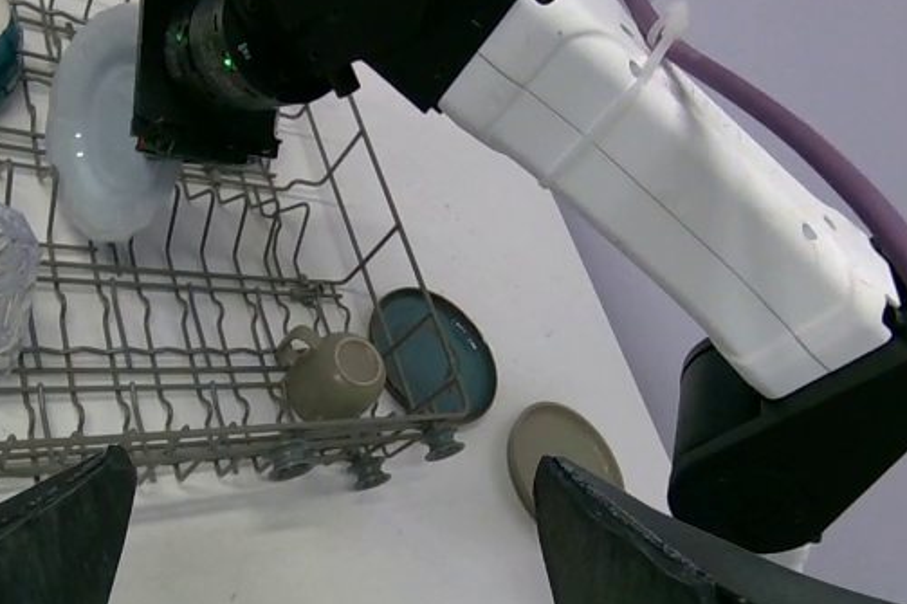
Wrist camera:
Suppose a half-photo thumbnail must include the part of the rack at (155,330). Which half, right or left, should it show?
Left
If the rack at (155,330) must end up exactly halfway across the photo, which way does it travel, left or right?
Right
